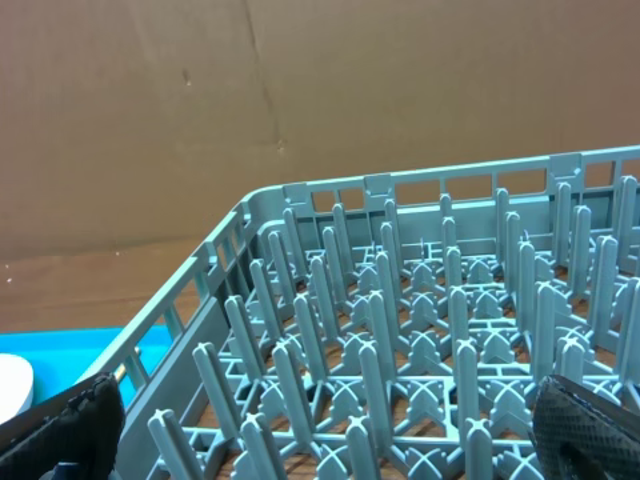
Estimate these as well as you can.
point 424,176 vs point 506,419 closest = Point 506,419
point 172,128 z distance from camera = 0.601 m
measured depth of point 114,330 = 0.447 m
point 294,127 camera depth = 0.577 m
point 87,174 or point 598,102 nearer camera = Point 598,102
Distance (point 294,127, point 87,174) = 0.330 m
